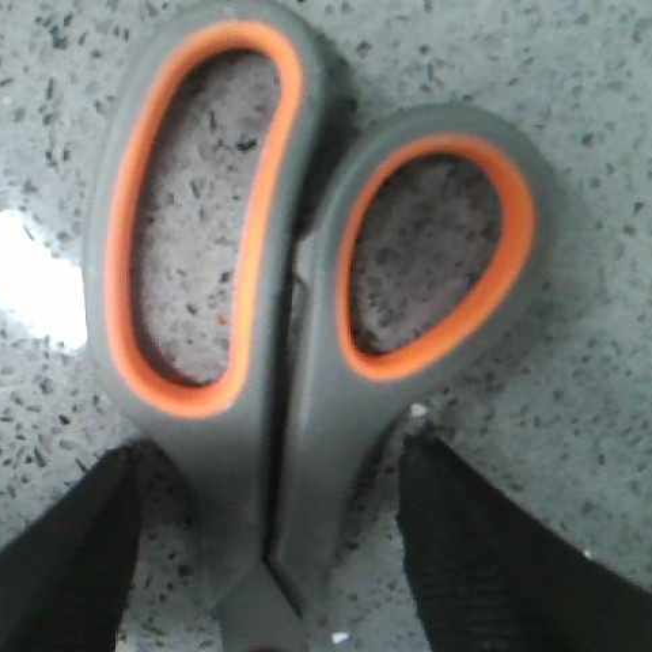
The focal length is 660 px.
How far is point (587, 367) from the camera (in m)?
0.130
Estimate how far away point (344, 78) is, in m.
0.118
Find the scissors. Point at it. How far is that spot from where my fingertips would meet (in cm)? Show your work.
Where the fingertips would meet: at (279, 492), depth ~ 11.7 cm
Scissors: at (268, 442), depth ~ 11.8 cm
Ahead = object depth - fingertip depth = 11.8 - 11.7 = 0.1 cm
Right of the fingertips ~ -0.2 cm
Down from the fingertips ~ -0.9 cm
Straight-line distance = sqrt(ahead**2 + right**2 + down**2) = sqrt(0.1**2 + (-0.2)**2 + (-0.9)**2) = 0.9 cm
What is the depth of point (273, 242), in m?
0.112
